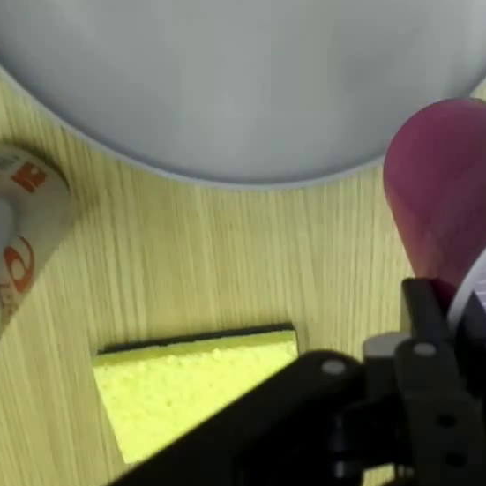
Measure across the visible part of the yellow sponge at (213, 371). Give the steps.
Physical span ≈ 11.3 cm
Opposite edges: (107, 412), (296, 341)
Apparent span = √((296 - 107)² + (412 - 341)²) = 202 px
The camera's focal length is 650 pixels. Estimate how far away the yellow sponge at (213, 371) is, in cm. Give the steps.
Distance from the camera = focal length · physical span / apparent span = 650 · 11.3 / 202 = 36.4 cm
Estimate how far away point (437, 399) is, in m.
0.11
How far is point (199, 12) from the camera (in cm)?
28.1
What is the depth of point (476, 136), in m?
0.19
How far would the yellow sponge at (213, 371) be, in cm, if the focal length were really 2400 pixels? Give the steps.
Distance from the camera = focal length · physical span / apparent span = 2400 · 11.3 / 202 = 134.3 cm
